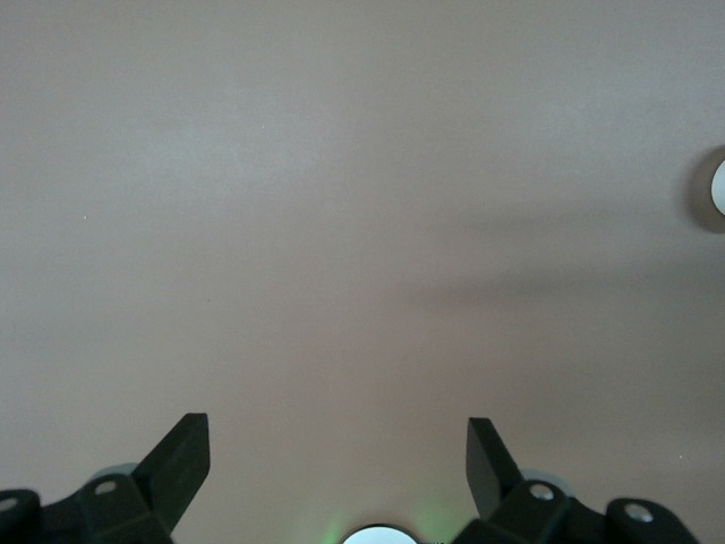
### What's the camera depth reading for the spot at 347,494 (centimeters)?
70.1 cm

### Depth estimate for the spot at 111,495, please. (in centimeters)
10.6 cm

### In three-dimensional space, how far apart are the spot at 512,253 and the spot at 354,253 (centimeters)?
22.3 cm

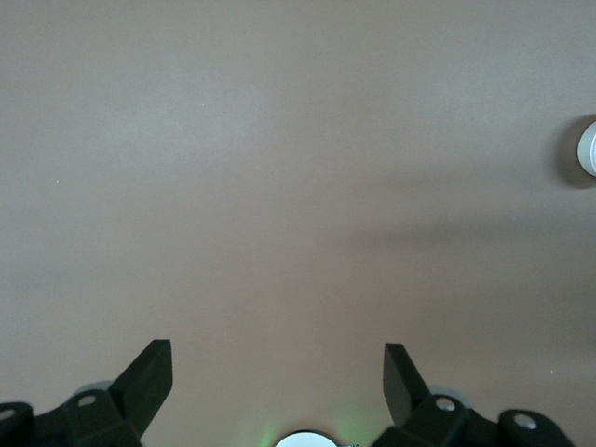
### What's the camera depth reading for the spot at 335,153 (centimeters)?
59.7 cm

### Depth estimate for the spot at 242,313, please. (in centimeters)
66.0 cm

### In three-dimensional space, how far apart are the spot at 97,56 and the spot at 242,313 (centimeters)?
49.1 cm

